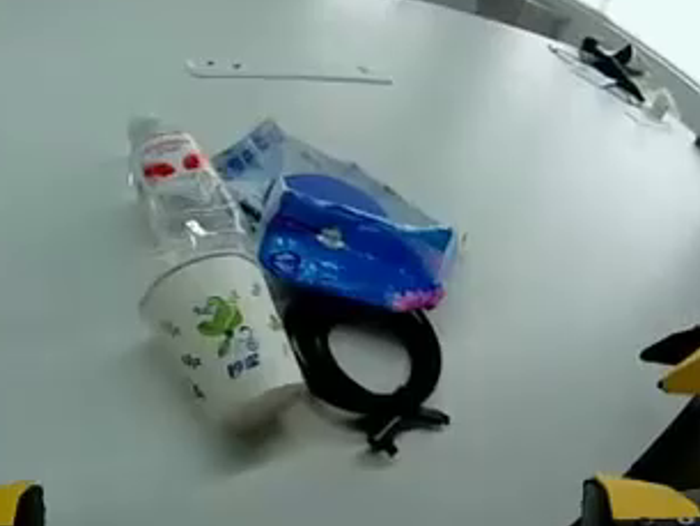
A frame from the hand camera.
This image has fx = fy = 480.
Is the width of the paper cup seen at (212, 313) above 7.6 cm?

no

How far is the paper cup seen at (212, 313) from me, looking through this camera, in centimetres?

About 23 cm from the camera.

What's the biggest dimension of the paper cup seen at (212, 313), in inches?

Best guess, 3 in.

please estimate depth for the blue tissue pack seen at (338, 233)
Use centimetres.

34 cm.

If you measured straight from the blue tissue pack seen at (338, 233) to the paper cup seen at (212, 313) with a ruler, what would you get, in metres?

Roughly 0.14 m in a straight line.

